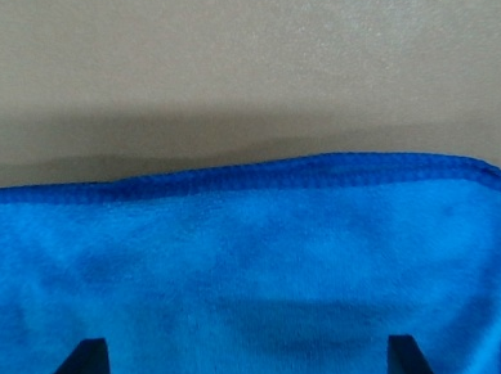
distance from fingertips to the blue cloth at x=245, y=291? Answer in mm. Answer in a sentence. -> The separation between the fingertips and the blue cloth at x=245, y=291 measures 26 mm.
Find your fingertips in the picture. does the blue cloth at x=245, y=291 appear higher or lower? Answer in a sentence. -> In the picture, the blue cloth at x=245, y=291 appears higher than the fingertips.
